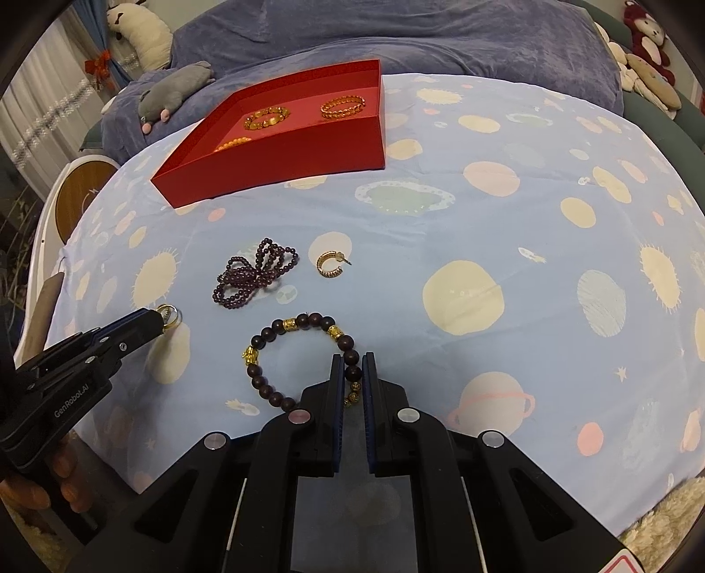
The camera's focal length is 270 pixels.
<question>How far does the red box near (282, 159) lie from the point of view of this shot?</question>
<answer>20.1 cm</answer>
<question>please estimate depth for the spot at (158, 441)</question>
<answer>13.0 cm</answer>
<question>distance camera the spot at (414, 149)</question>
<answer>21.7 cm</answer>
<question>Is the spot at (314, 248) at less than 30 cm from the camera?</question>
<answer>yes</answer>
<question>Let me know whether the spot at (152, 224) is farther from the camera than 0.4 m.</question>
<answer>no</answer>
